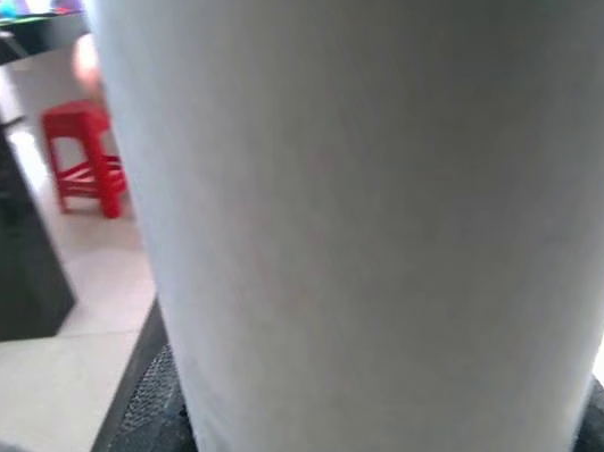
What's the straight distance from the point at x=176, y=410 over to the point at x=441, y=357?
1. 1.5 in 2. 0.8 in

1. 1.5 in

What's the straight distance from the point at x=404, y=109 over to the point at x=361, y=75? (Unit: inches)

0.2 in.

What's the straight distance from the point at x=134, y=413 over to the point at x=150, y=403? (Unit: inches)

0.1 in.

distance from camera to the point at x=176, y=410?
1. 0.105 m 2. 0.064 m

2. 0.064 m

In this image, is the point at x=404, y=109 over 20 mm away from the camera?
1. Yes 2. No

1. Yes

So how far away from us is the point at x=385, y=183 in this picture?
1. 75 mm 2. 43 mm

2. 43 mm

